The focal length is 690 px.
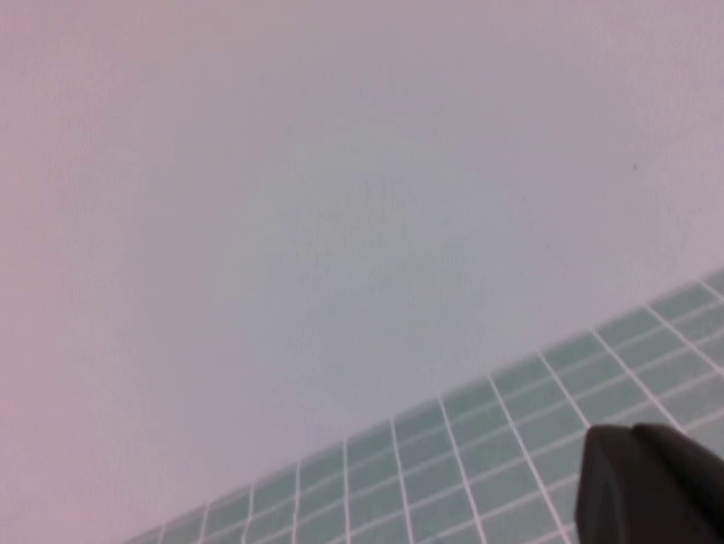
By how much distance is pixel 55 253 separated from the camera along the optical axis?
48.1 cm

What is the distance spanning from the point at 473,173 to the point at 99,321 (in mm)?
288

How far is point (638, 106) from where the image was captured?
466mm

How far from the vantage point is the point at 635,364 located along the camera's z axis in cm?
47.9

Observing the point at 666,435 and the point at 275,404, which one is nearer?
the point at 666,435

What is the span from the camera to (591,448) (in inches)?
4.31

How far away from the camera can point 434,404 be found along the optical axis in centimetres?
54.5

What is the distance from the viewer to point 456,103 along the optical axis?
456mm

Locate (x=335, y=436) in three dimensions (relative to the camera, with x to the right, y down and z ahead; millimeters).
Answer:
(-21, 133, 558)

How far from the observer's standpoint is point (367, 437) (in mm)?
549

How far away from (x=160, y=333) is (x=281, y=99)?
0.640ft

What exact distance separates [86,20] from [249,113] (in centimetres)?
10.9

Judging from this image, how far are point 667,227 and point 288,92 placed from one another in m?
0.28

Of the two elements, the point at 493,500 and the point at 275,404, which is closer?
the point at 493,500

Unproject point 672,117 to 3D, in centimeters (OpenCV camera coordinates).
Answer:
(20.7, -10.3, 47.2)

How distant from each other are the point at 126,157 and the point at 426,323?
0.24 metres

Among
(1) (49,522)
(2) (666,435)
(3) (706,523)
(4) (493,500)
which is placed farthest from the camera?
(1) (49,522)

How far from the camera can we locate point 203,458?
558 mm

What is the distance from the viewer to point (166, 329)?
510 mm

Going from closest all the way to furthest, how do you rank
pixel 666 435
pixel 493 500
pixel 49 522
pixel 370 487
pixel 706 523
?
pixel 706 523 → pixel 666 435 → pixel 493 500 → pixel 370 487 → pixel 49 522

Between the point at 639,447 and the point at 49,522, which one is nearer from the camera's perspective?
the point at 639,447

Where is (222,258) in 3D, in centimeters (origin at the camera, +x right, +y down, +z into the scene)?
(-9.9, -0.9, 48.9)

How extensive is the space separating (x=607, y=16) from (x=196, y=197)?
28.8cm
